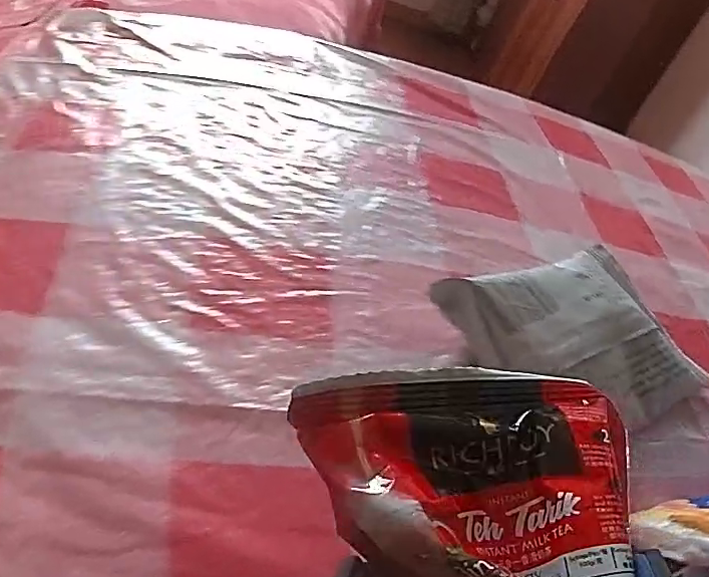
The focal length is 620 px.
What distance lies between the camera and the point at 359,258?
277mm

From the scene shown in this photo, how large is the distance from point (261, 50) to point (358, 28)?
0.770m

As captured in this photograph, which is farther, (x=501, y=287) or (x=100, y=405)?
(x=501, y=287)

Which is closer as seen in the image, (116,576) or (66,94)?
(116,576)

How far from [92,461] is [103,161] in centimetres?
16.6

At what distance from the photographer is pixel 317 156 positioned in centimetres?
33.3

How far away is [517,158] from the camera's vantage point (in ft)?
1.330

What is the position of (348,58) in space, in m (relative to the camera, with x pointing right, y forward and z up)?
(-0.012, 0.452, 0.177)

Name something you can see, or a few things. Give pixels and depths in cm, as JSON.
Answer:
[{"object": "red-and-white checked table", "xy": [110, 359], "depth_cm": 20.3}, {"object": "crumpled red milk-tea packet", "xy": [471, 480], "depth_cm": 10.1}, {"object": "grey-white packet", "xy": [572, 334], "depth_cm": 23.1}]

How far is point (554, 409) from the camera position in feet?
0.357

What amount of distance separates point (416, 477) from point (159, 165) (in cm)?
23.9

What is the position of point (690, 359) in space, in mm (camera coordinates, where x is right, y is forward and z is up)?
(167, 273, -32)

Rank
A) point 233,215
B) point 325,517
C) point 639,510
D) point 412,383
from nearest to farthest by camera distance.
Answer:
point 412,383
point 325,517
point 639,510
point 233,215

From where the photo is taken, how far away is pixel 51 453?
0.171 m

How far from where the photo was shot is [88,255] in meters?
0.237

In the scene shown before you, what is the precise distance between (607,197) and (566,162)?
42mm

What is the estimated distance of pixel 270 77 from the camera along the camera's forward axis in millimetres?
393

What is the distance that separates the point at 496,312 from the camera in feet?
0.745
